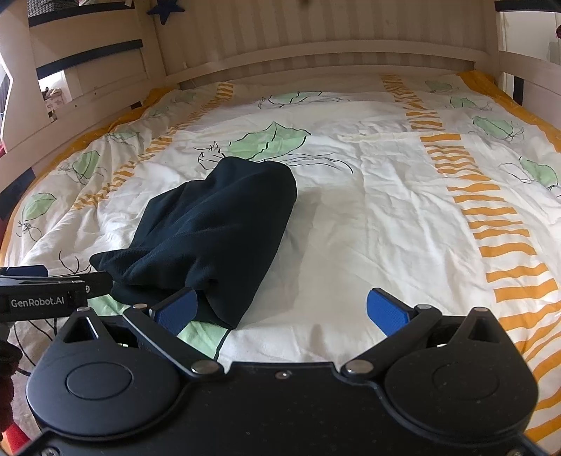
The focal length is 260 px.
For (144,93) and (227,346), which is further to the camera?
(144,93)

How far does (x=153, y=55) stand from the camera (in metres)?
1.150

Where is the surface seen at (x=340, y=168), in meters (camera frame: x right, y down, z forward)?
(0.100, -0.110, 0.443)

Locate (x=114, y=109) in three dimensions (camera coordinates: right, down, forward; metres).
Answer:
(-0.831, -0.598, 0.985)

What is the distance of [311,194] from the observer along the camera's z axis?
1.273 ft

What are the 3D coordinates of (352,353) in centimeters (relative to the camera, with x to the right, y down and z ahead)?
(5.5, 9.7, 18.8)

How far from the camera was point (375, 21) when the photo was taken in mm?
911

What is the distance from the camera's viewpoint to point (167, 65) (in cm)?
124.4

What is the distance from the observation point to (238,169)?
360 millimetres

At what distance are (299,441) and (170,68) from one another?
173.9 cm

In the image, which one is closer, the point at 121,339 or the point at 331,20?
the point at 121,339

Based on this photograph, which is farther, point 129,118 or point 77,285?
point 129,118

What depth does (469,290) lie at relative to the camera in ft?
0.672

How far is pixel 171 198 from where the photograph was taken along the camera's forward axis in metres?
0.356

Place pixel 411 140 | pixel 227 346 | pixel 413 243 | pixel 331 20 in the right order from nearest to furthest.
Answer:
1. pixel 227 346
2. pixel 413 243
3. pixel 411 140
4. pixel 331 20

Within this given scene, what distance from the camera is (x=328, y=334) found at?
0.672 feet

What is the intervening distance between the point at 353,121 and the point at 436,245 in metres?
0.496

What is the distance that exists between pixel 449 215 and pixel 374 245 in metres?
0.121

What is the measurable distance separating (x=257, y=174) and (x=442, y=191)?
0.272 m

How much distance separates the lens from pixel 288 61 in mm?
1152

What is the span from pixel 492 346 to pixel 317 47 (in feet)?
4.514

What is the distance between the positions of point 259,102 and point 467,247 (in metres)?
0.980

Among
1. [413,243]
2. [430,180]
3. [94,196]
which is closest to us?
[413,243]
